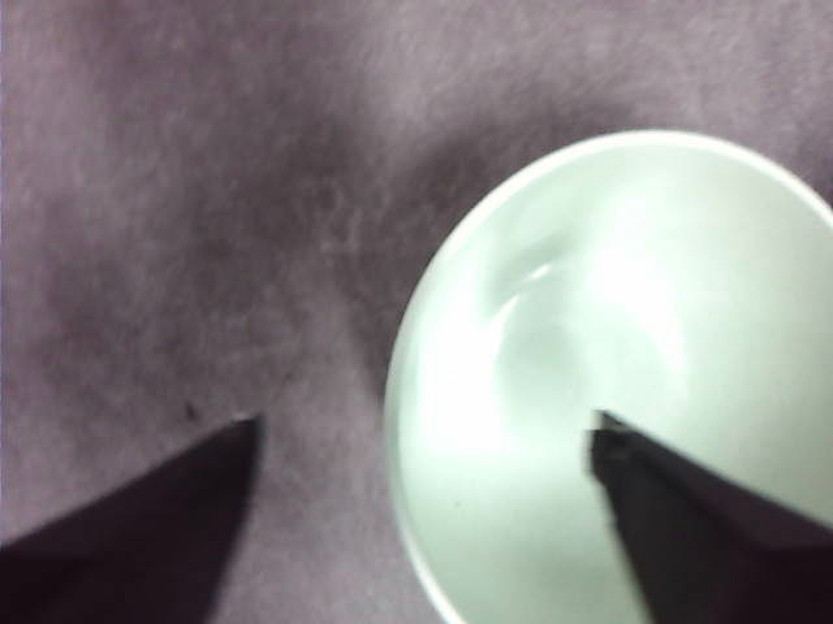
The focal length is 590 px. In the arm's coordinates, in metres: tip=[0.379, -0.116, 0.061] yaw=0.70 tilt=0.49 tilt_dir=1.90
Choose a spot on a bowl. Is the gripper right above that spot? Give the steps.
Bowl: at (626, 376)
Where the gripper would land: (415, 426)
Gap right in the image ≈ 0.074 m
Gap up in the image ≈ 0.012 m
Image right, in the arm's axes = (cos(yaw), sin(yaw)) = (cos(0.70), sin(0.70)) = (0.765, 0.644)
Image up, in the arm's axes = (-sin(yaw), cos(yaw)) = (-0.644, 0.765)
Move = gap right × image right + gap up × image up = 0.074 × (0.765, 0.644) + 0.012 × (-0.644, 0.765) = (0.049, 0.057) m
Target = tip + move = (0.379, -0.116) + (0.049, 0.057) = (0.428, -0.059) m
Distance to move = √(0.049² + 0.057²) = 0.075 m
Lined up (within 0.02 m)? 0.075 ≥ 0.02, so no
